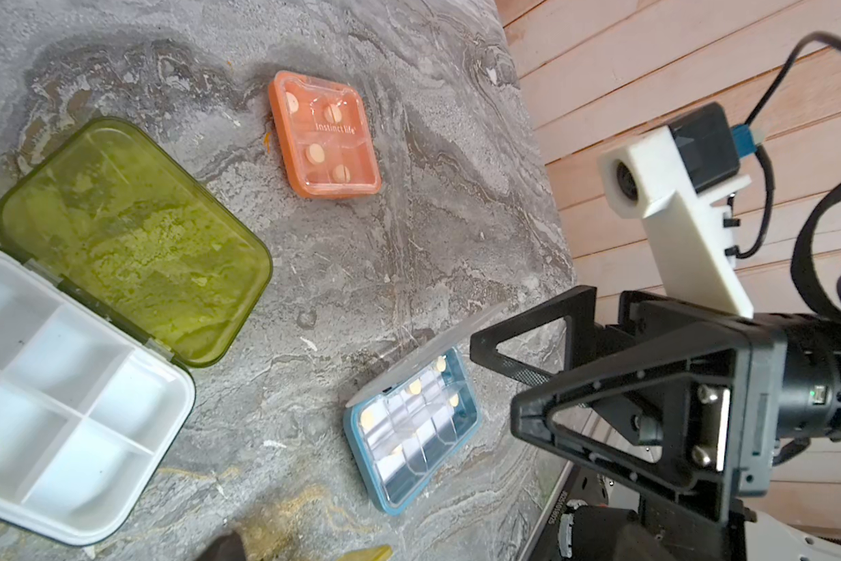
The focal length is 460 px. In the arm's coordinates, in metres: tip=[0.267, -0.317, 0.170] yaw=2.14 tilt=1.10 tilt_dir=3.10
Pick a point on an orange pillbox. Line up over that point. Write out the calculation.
Orange pillbox: pixel (320, 117)
Spot straight below the gripper: (149, 508)
Error right in the image ≈ 0.047 m
Error up in the image ≈ 0.199 m
Image right, in the arm's axes = (cos(yaw), sin(yaw)) = (cos(2.14), sin(2.14)) = (-0.539, 0.842)
Image up, in the arm's axes = (-sin(yaw), cos(yaw)) = (-0.842, -0.539)
Move = error right × image right + error up × image up = 0.047 × (-0.539, 0.842) + 0.199 × (-0.842, -0.539) = (-0.193, -0.068) m
New position = tip + move = (0.267, -0.317) + (-0.193, -0.068) = (0.074, -0.385) m
Length of the move = √((-0.193)² + (-0.068)²) = 0.205 m
Lined up to begin with (within 0.02 m)? 0.205 ≥ 0.02, so no
